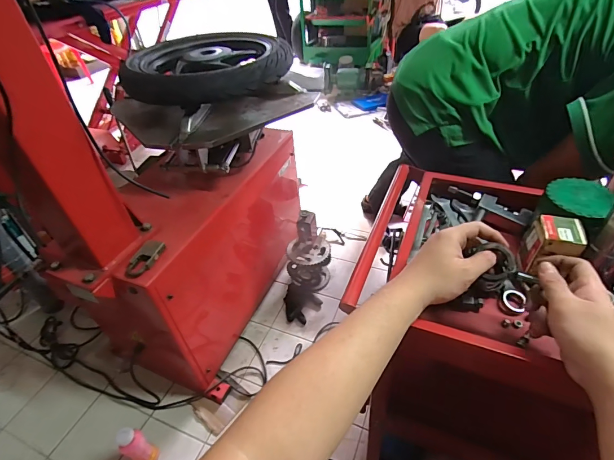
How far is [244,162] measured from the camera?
1127 millimetres

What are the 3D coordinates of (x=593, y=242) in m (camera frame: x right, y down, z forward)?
(0.403, 0.018, 0.501)

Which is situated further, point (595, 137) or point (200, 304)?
point (200, 304)

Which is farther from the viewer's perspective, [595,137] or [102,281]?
[102,281]

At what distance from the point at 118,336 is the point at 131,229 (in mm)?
479

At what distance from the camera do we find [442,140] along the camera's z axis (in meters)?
0.709

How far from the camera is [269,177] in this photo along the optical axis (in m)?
1.208

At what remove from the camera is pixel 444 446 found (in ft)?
3.289

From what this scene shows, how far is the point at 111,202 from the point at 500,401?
113.6cm

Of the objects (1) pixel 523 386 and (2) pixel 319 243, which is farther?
(2) pixel 319 243

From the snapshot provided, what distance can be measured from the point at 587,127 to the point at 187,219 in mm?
907

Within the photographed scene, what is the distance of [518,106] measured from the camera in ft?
2.301

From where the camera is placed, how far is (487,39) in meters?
0.652

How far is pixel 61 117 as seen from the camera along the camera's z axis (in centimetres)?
66.9

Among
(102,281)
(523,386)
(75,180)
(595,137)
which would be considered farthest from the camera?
(523,386)

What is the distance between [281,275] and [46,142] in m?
0.991

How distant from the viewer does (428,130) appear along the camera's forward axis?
2.316ft

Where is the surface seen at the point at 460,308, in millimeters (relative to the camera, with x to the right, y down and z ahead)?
(223, 115, 519)

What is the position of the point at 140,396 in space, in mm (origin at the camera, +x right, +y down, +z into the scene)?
(-529, 528, 1133)

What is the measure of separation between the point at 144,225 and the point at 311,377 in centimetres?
72.1

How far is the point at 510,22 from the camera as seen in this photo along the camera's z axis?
644mm

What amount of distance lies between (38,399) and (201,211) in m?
0.885

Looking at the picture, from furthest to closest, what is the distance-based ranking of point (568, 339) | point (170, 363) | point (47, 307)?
point (47, 307) > point (170, 363) > point (568, 339)
